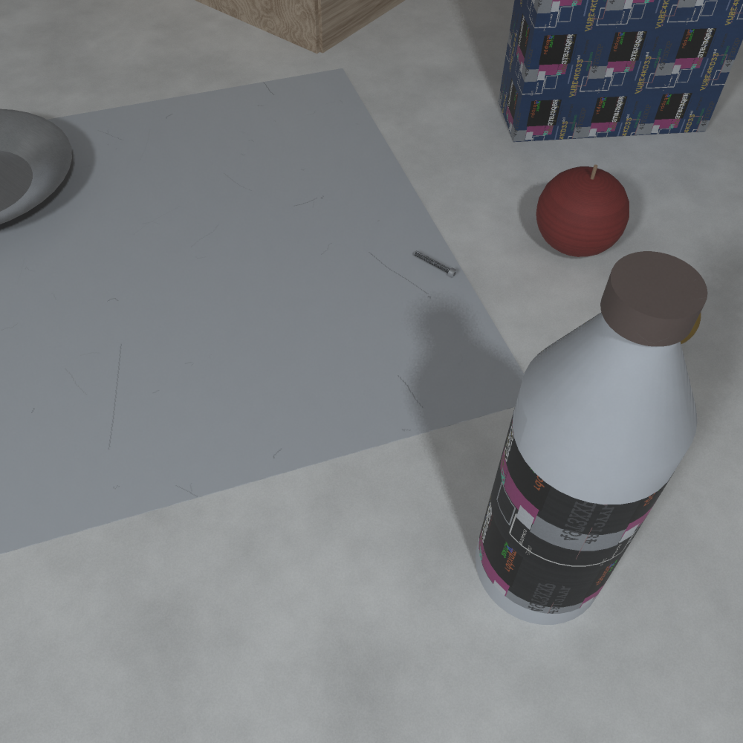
* **the surface at (624, 26) vs the bottle at (592, 443) nearer:** the bottle at (592, 443)
* **the surface at (122, 556) depth estimate:** 40.6 cm
* **depth to the bolt at (436, 264):** 53.8 cm
* **est. distance the bolt at (436, 264) to the surface at (387, 492):** 18.1 cm
* **viewer distance to the surface at (295, 18):** 70.3 cm
* **the surface at (653, 52) camera distance:** 58.4 cm
